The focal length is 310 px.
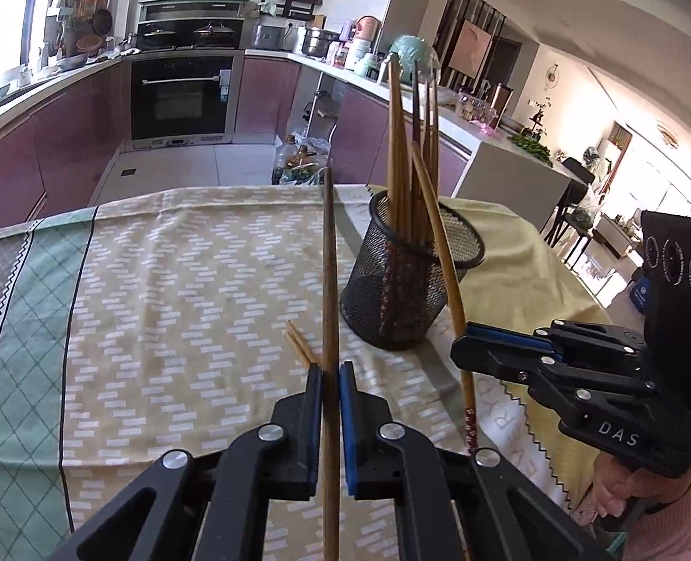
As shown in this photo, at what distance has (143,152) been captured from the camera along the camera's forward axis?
181.4 cm

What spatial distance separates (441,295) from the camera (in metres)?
0.209

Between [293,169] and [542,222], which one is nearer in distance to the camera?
[542,222]

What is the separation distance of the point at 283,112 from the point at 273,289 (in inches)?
89.50

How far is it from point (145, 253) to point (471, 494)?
29.2cm

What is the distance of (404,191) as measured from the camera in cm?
22.2

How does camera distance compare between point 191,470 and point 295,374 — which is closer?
point 191,470

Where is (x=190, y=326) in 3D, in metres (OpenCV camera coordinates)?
(-0.114, 0.033, 0.206)

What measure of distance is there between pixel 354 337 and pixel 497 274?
237 millimetres

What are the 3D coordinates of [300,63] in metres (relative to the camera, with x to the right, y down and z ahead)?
(-0.280, -1.460, 1.697)

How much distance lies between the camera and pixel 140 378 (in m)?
0.164

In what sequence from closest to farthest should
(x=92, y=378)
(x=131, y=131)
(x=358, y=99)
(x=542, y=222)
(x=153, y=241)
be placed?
(x=92, y=378)
(x=153, y=241)
(x=542, y=222)
(x=358, y=99)
(x=131, y=131)

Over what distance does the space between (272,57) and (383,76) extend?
1147 millimetres

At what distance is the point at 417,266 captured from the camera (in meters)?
0.188

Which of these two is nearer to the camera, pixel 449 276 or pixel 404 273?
pixel 449 276

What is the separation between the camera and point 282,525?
0.425 feet

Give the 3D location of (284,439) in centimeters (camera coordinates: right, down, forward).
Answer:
(-1.6, 4.3, 7.4)

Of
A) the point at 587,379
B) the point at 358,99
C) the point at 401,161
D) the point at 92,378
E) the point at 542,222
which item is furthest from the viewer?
the point at 358,99

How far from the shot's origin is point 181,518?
0.047 m

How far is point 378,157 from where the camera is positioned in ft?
3.537

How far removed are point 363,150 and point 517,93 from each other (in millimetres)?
3969

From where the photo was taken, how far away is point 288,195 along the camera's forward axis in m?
0.356

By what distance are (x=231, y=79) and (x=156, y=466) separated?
2.409m
